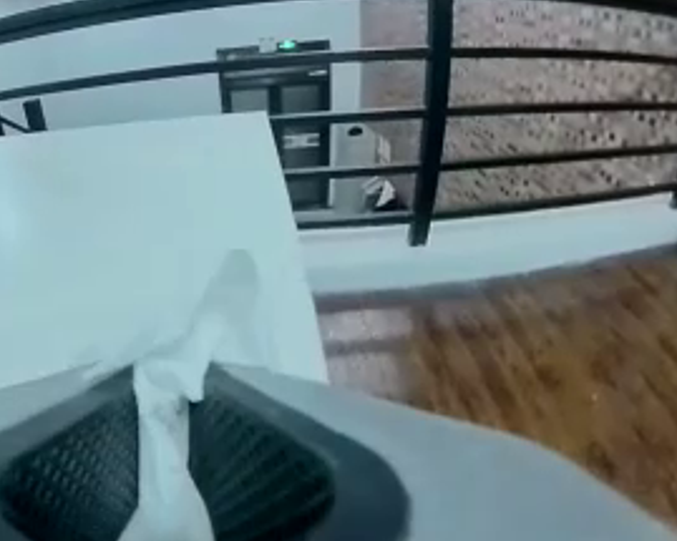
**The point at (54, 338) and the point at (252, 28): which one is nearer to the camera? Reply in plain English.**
The point at (54, 338) sits closer.

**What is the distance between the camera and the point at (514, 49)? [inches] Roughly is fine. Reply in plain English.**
43 inches, roughly.

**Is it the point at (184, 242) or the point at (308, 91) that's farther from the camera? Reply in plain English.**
The more distant is the point at (308, 91).

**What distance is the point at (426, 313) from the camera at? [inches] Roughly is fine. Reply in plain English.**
Close to 54 inches.

